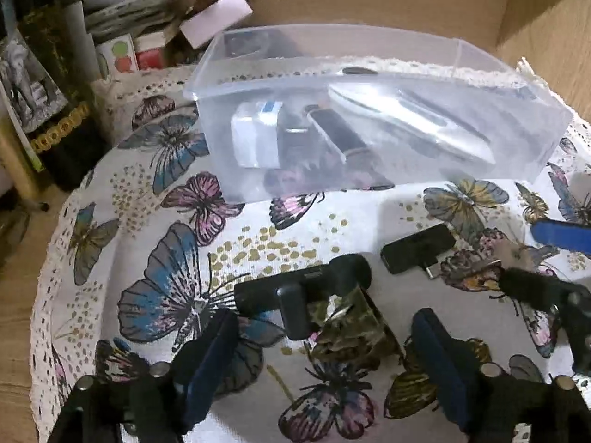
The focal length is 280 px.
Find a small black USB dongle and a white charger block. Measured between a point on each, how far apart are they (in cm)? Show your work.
Small black USB dongle: pixel (418, 248), depth ~ 14.2 cm
White charger block: pixel (254, 135), depth ~ 12.3 cm
Offset across the image ~ 9.7 cm
Depth offset = 14.2 - 12.3 = 1.9 cm
Total distance = sqrt(offset across the image**2 + depth offset**2) = sqrt(9.7**2 + 1.9**2) = 9.9 cm
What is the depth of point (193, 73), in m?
0.112
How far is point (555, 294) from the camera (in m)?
0.103
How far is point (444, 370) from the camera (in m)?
0.077
